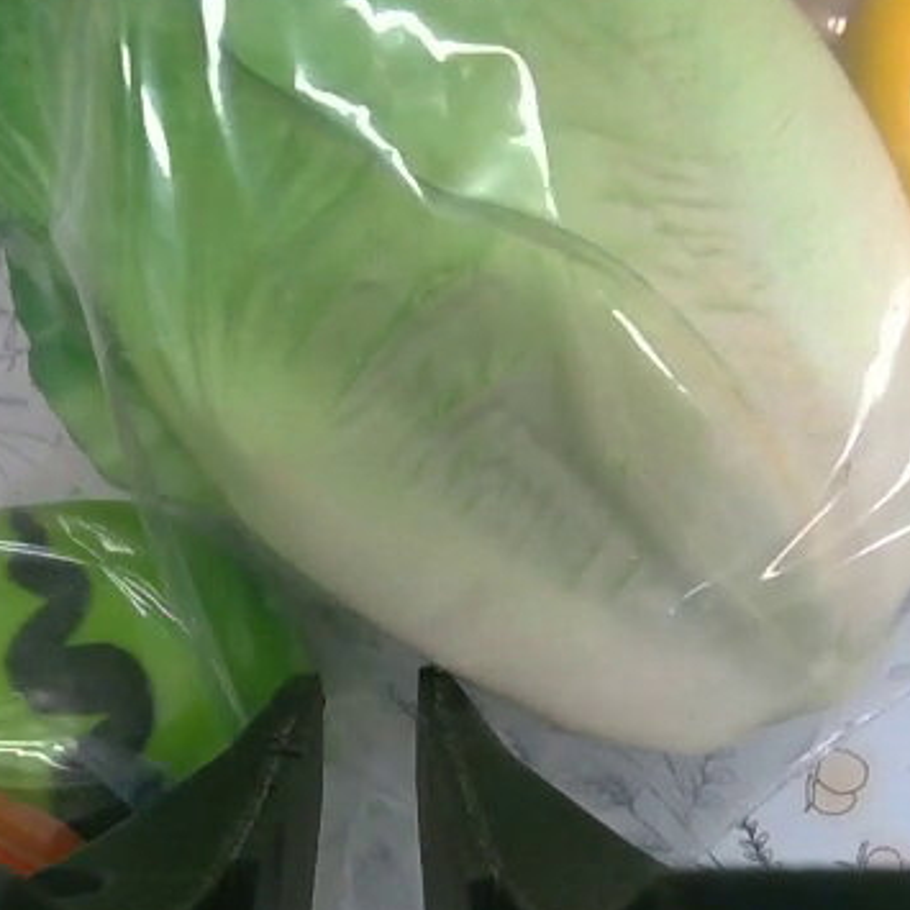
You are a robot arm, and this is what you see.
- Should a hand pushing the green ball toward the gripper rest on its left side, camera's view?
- Yes
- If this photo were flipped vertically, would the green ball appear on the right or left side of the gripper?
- Left
